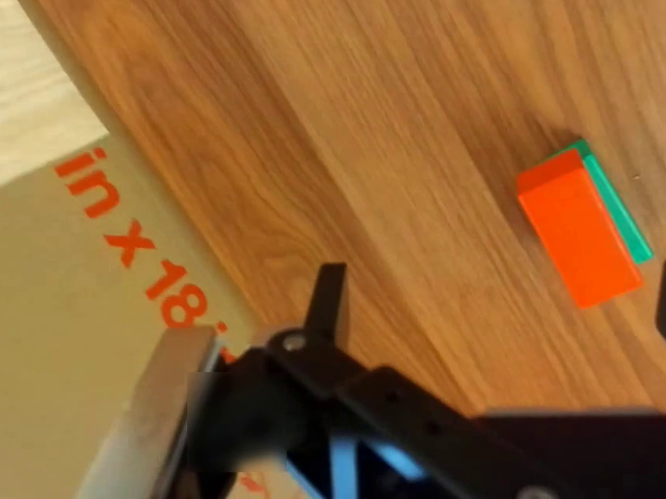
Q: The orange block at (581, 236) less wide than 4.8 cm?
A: Yes.
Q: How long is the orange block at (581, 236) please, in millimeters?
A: 72 mm.
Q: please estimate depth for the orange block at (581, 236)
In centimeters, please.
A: 26.7 cm.
